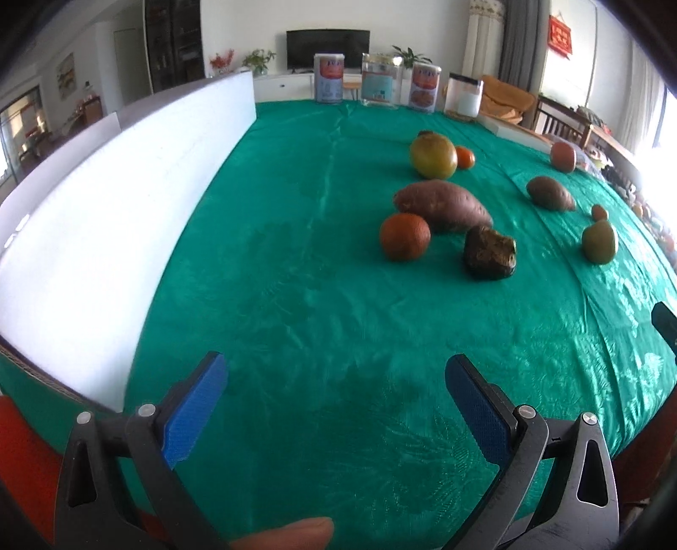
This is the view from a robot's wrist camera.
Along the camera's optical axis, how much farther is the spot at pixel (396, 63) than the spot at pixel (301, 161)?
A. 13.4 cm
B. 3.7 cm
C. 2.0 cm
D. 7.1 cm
A
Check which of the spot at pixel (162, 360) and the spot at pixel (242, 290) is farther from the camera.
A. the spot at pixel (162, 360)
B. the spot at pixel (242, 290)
B
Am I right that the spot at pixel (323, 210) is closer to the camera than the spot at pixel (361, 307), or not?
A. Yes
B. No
B
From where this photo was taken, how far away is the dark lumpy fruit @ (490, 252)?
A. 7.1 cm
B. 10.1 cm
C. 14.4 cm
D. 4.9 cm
C
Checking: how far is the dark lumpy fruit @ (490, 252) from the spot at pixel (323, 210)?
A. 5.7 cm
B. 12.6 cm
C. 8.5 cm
B
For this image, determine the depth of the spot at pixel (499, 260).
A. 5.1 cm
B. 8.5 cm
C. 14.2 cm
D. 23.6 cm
C
